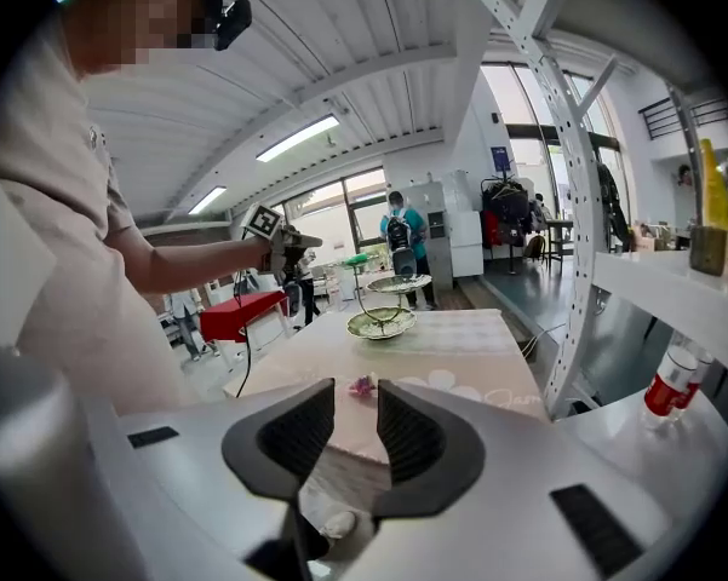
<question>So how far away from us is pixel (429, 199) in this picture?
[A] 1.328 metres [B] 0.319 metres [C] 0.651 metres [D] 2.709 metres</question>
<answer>[D]</answer>
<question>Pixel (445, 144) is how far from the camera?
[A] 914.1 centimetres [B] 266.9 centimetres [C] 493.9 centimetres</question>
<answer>[B]</answer>
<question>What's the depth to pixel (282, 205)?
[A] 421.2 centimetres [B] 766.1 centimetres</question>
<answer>[A]</answer>
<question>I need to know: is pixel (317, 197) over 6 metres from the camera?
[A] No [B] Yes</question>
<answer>[A]</answer>
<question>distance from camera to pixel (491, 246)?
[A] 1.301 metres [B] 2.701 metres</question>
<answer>[B]</answer>
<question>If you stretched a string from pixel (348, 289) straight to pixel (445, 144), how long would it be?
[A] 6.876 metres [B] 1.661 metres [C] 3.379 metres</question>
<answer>[C]</answer>
